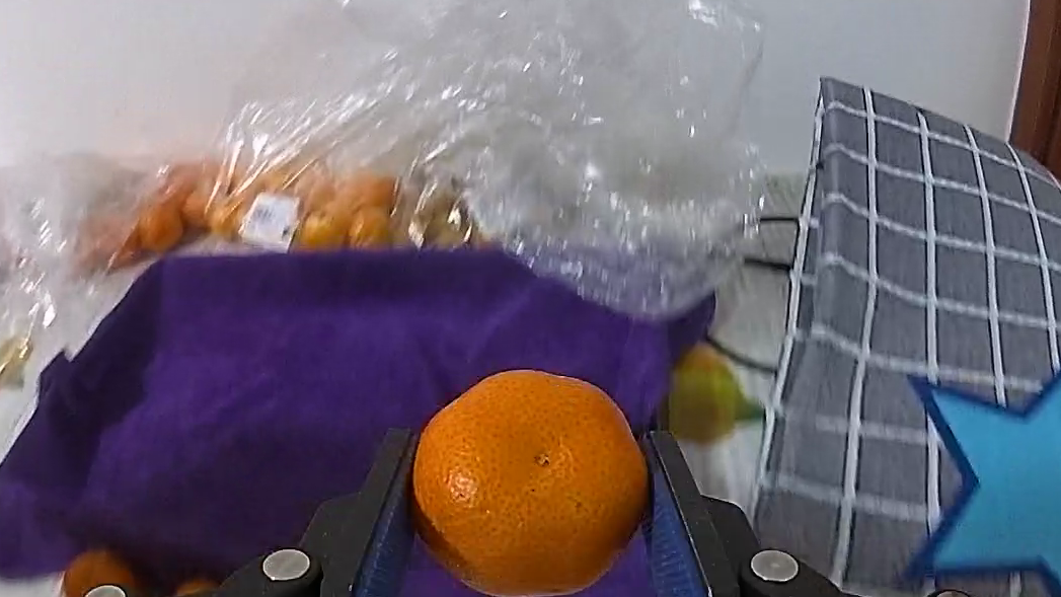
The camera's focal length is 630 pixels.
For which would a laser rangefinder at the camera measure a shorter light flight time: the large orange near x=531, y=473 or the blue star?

The large orange

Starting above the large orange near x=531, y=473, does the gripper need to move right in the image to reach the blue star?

Yes

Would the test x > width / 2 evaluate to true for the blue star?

Yes

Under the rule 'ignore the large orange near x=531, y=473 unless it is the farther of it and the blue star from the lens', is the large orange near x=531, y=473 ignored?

Yes

